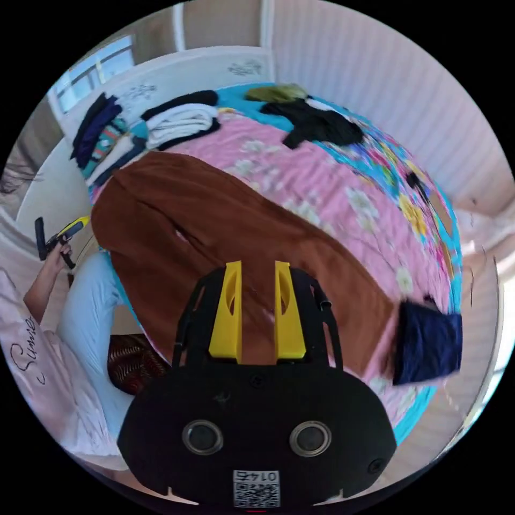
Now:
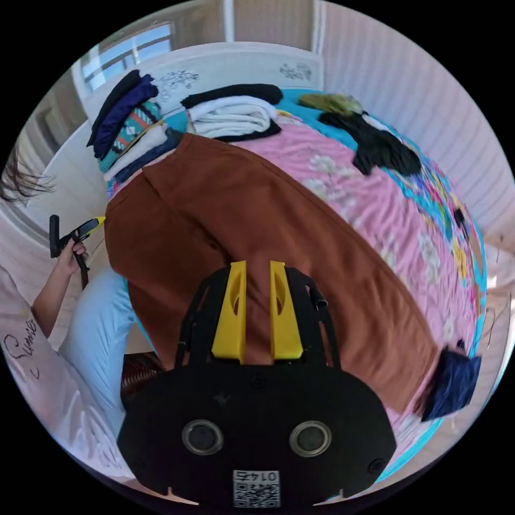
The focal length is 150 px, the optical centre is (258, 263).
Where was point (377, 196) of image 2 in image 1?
[301, 163]
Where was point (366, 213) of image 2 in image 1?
[287, 177]
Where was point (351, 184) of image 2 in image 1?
[276, 157]
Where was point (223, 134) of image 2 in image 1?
[175, 137]
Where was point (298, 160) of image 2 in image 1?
[232, 147]
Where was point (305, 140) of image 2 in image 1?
[242, 130]
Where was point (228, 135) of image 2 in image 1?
[179, 137]
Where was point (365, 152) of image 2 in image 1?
[299, 131]
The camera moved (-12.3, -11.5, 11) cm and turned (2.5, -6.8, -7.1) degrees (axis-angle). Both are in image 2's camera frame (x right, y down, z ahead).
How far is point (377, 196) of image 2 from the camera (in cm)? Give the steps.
Match in image 1: (301, 163)
Lens distortion: too large to triangulate
Estimated depth ≈ 37.1 cm
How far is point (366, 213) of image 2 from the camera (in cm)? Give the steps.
Match in image 1: (287, 177)
Lens distortion: too large to triangulate
Estimated depth ≈ 35.5 cm
